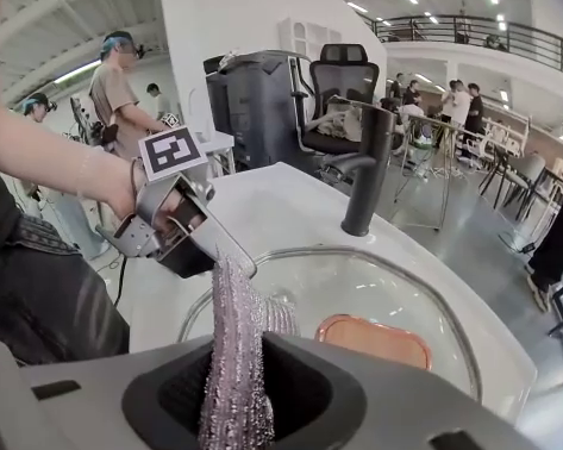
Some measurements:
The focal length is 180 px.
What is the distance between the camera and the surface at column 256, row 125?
1254 mm

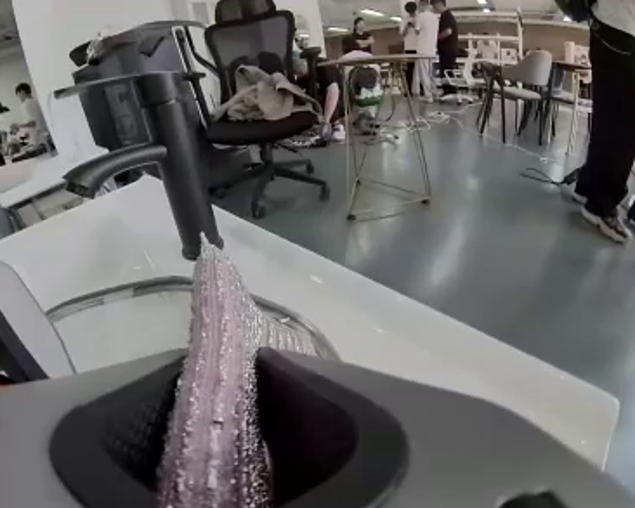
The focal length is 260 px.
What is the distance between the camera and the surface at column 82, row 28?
1012 mm

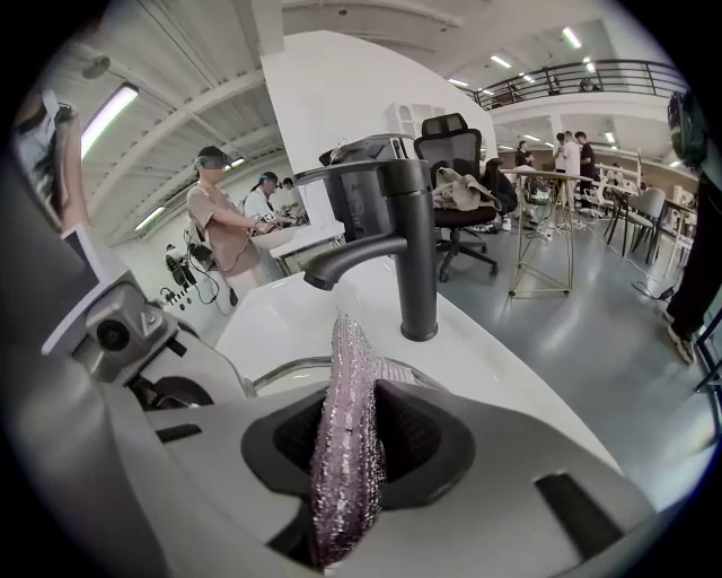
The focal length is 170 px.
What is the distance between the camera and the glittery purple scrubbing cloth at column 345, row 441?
57 mm

